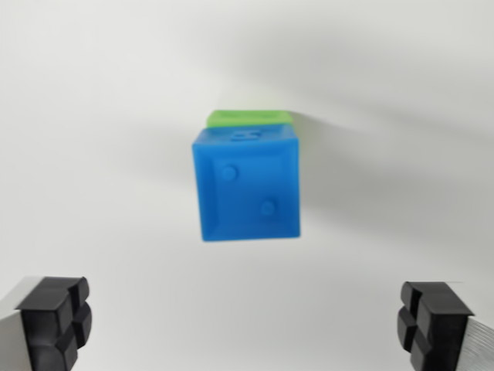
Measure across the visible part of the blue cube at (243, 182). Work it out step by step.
Physical span ≈ 5.2 cm
Endpoints: (197, 184), (298, 180)
Span in the image = √((298 - 197)² + (184 - 180)²) = 101 px
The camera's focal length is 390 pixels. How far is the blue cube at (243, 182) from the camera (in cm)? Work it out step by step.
Distance = focal length · physical span / span in the image = 390 · 5.2 / 101 = 20.1 cm
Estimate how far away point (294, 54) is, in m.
0.286
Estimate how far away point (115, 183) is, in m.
0.316
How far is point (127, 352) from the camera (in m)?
0.363
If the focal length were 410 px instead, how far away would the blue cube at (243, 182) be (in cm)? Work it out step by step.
Distance = focal length · physical span / span in the image = 410 · 5.2 / 101 = 21.1 cm
